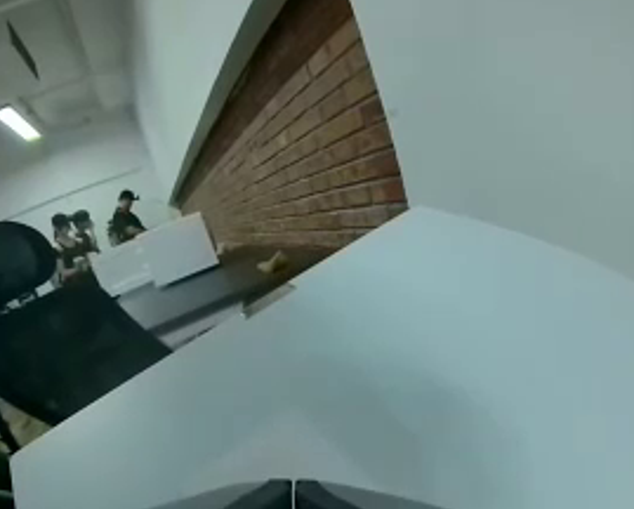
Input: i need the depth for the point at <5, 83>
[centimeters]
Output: 253.6 centimeters.
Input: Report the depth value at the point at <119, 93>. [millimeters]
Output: 3933 millimeters.
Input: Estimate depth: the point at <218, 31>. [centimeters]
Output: 97.1 centimeters.
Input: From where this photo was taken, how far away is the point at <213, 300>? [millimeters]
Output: 969 millimeters.
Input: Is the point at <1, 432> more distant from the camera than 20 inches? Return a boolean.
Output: True
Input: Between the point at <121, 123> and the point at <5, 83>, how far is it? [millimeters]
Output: 1708 millimeters.
